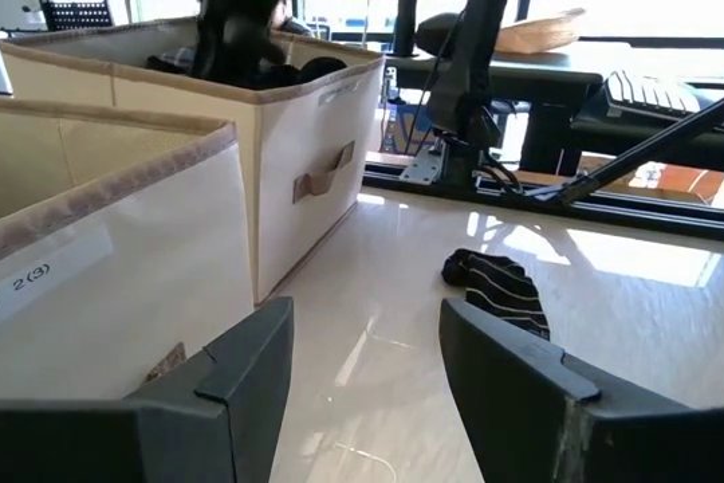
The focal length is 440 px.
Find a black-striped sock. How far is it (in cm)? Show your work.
Location: (500, 285)
Edges: (447, 260), (541, 305)
Apparent span = sqrt((541 - 447)^2 + (305 - 260)^2) = 104 px
Real span ≈ 10.3 cm
Depth = focal length * real span / apparent span = 440 * 10.3 / 104 = 43.6 cm
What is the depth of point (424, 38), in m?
0.997
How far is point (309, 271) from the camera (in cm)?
49.5
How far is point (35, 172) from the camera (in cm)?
32.0
